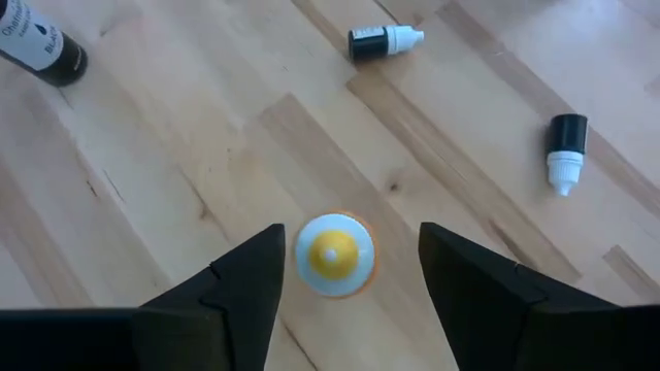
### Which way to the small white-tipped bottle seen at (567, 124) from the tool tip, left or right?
Confirmed: right.

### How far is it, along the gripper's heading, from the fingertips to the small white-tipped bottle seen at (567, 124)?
Around 100 mm forward.

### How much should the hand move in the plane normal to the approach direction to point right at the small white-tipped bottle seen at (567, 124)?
It's 130 mm right and 20 mm up.

